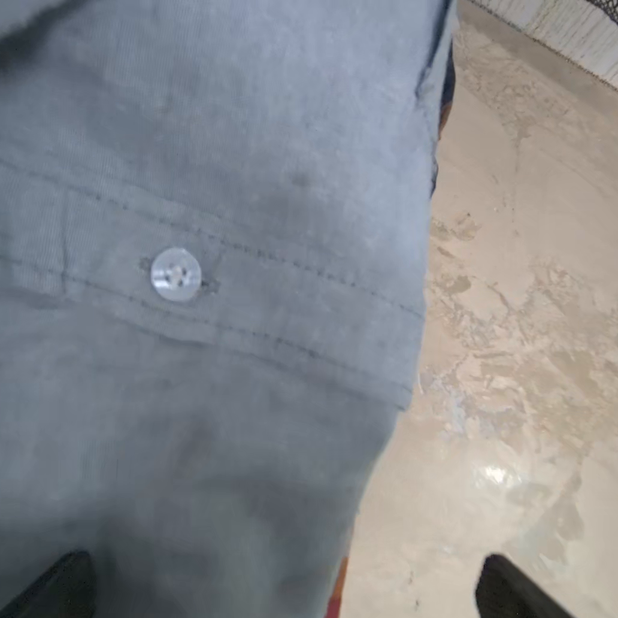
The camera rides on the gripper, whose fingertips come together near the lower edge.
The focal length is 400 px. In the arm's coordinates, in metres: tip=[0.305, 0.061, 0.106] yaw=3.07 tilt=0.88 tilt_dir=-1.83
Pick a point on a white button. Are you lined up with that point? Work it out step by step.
White button: at (176, 276)
Where the gripper would land if lowered straight down: (232, 554)
Offset right in the picture ≈ -0.030 m
Offset up in the picture ≈ 0.067 m
Picture right, in the arm's axes = (cos(yaw), sin(yaw)) = (cos(3.07), sin(3.07)) = (-0.997, 0.072)
Picture up, in the arm's axes = (-sin(yaw), cos(yaw)) = (-0.072, -0.997)
Move = offset right * picture right + offset up * picture up = -0.030 * (-0.997, 0.072) + 0.067 * (-0.072, -0.997) = (0.025, -0.069) m
Goal = tip + move = (0.305, 0.061) + (0.025, -0.069) = (0.330, -0.008) m
Distance to move = sqrt(0.025^2 + (-0.069)^2) = 0.073 m
Lined up (within 0.02 m)? 0.073 >= 0.02, so no
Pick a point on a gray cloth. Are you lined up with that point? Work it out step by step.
Gray cloth: at (105, 312)
Where the gripper would land if lowered straight down: (232, 554)
Offset right in the picture ≈ -0.047 m
Offset up in the picture ≈ 0.058 m
Picture right, in the arm's axes = (cos(yaw), sin(yaw)) = (cos(3.07), sin(3.07)) = (-0.997, 0.072)
Picture up, in the arm's axes = (-sin(yaw), cos(yaw)) = (-0.072, -0.997)
Move = offset right * picture right + offset up * picture up = -0.047 * (-0.997, 0.072) + 0.058 * (-0.072, -0.997) = (0.043, -0.061) m
Goal = tip + move = (0.305, 0.061) + (0.043, -0.061) = (0.348, 0.000) m
Distance to move = sqrt(0.043^2 + (-0.061)^2) = 0.075 m
Lined up (within 0.02 m)? 0.075 >= 0.02, so no
